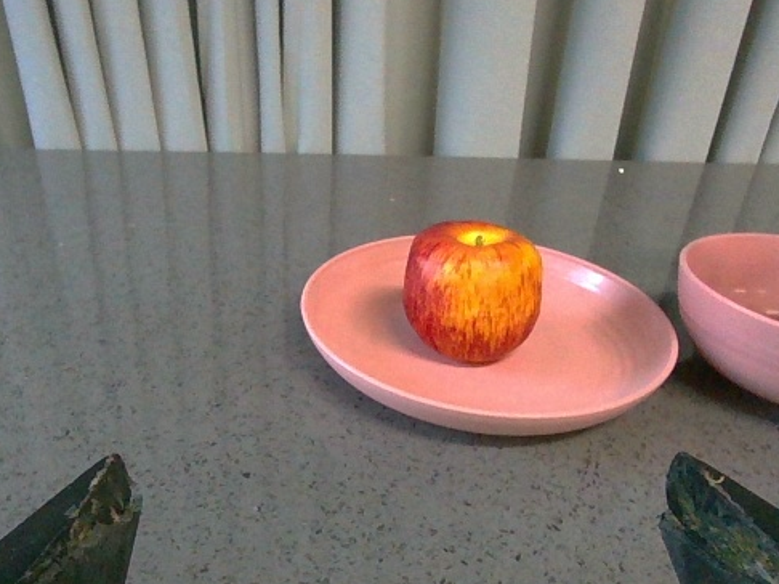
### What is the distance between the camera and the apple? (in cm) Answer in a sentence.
I'd estimate 29.9 cm.

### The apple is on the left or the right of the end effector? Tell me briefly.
Confirmed: right.

